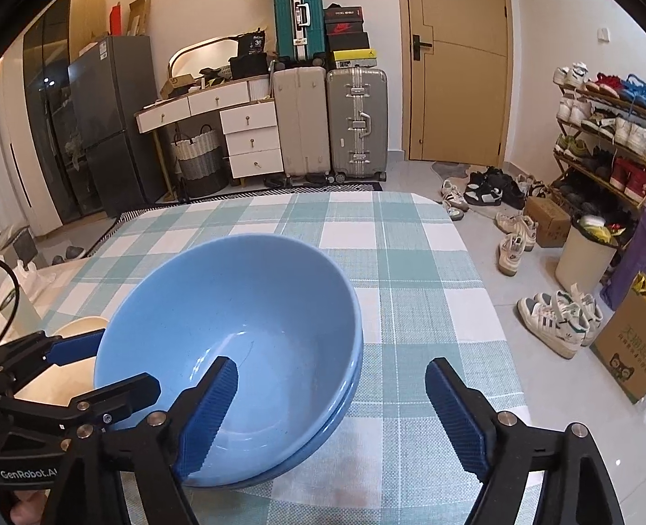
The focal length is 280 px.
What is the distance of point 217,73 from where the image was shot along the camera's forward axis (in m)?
1.561

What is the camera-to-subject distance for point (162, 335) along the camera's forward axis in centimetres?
20.2

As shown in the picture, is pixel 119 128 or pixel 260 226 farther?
pixel 119 128

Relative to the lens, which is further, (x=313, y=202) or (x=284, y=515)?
(x=313, y=202)

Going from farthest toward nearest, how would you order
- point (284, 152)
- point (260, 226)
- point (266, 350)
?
point (284, 152), point (260, 226), point (266, 350)

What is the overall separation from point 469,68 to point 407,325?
254.6 centimetres

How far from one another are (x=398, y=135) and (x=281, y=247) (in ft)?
7.855

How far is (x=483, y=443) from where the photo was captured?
5.5 centimetres

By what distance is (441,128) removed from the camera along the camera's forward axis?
2.129m

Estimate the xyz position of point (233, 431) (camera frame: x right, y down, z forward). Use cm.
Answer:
(-6.9, 12.5, 17.4)

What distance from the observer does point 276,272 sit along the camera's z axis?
226mm

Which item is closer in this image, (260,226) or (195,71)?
(260,226)

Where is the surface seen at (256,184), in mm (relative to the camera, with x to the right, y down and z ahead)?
(-499, -594, 2034)

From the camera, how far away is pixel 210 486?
85 millimetres

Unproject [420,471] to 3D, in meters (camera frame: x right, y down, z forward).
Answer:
(0.075, 0.160, 0.162)

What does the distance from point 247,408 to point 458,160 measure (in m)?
2.713

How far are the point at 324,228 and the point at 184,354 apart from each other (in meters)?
0.307

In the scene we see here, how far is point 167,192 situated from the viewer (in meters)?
2.176

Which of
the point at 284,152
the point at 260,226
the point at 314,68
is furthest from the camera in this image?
the point at 284,152

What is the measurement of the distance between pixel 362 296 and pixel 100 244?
7.299ft

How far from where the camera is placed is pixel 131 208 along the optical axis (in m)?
2.007

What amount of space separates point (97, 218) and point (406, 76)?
310.1 cm

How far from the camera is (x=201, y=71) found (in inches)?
60.64
